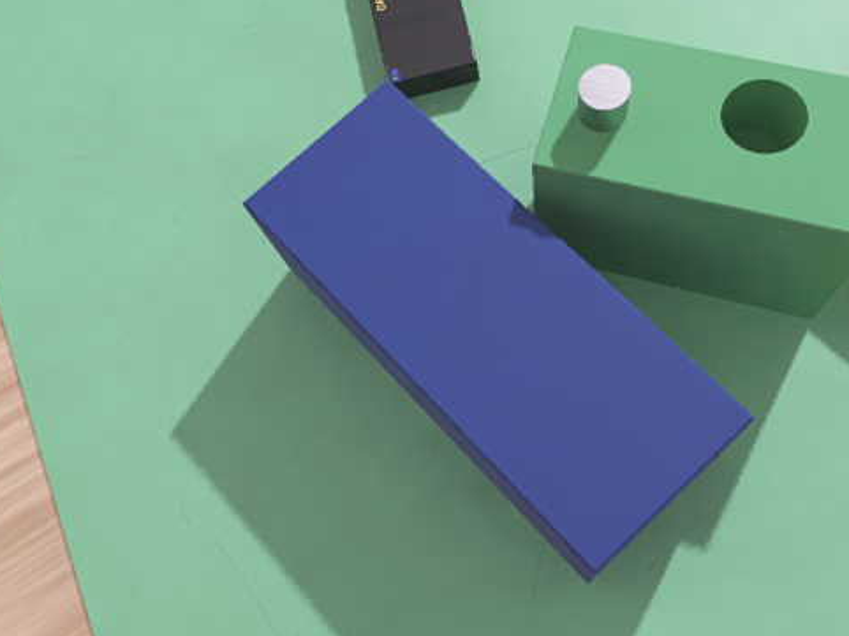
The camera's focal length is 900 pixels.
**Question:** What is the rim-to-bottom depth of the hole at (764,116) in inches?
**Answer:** 1.1

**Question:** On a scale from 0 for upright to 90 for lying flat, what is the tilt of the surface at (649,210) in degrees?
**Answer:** 0

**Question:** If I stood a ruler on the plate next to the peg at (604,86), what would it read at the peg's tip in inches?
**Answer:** 0.5

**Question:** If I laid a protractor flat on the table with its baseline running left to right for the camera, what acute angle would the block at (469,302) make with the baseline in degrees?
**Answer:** 48

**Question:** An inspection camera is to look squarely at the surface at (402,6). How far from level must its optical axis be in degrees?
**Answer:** 90

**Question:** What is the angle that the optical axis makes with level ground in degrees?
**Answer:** 69

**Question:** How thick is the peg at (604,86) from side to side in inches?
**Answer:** 0.6

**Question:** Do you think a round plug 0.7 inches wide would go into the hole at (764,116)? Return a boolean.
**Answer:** True

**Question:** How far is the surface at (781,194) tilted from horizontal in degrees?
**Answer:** 0

